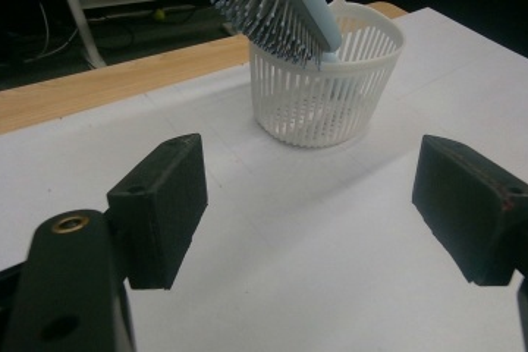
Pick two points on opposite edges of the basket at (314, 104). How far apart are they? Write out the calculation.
True size ~ 15.2 cm
Edges: (255, 115), (403, 37)
Apparent size = sqrt((403 - 255)**2 + (115 - 37)**2) = 167 px
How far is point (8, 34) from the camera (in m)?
1.300
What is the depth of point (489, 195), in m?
0.077
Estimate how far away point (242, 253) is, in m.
0.229
